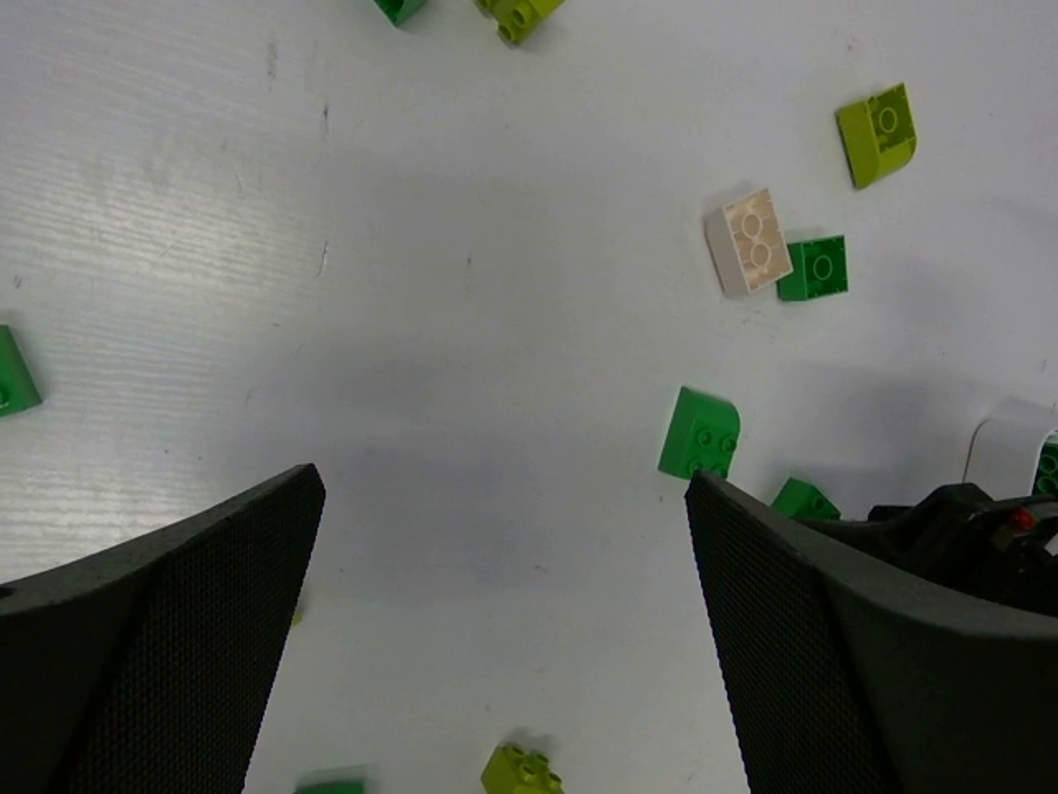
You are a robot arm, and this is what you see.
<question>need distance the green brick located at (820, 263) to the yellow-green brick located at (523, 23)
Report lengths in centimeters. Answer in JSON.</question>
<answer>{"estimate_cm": 20.0}</answer>
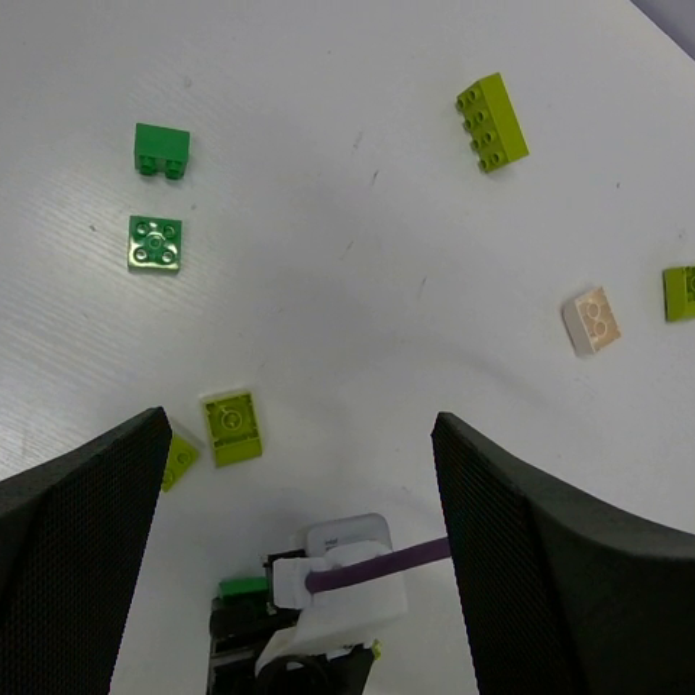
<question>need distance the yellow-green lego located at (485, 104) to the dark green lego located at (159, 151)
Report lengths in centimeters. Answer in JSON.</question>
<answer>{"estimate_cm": 23.2}</answer>
